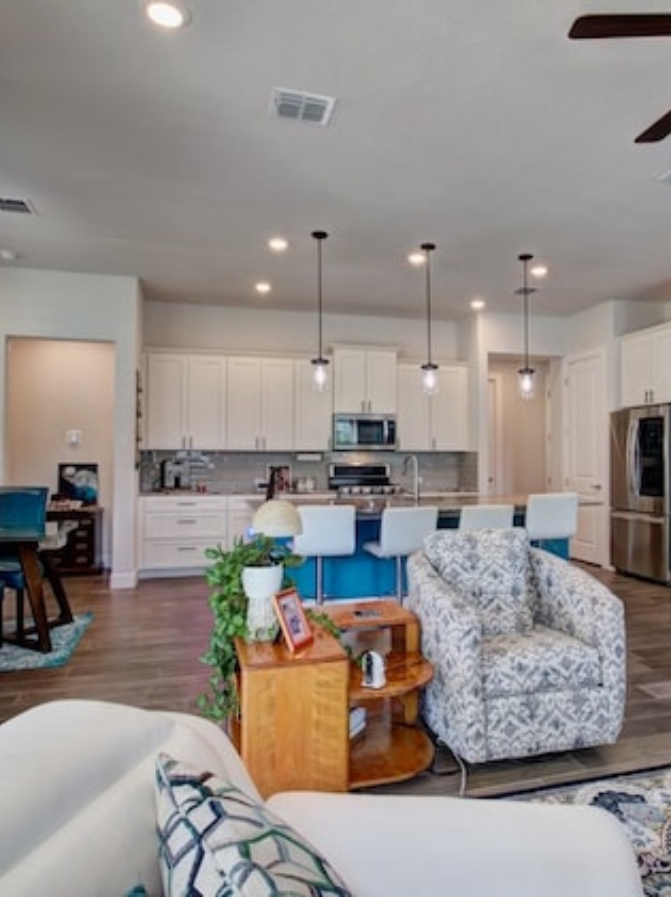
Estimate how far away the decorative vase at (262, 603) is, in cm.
209.6
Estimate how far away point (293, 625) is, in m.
2.068
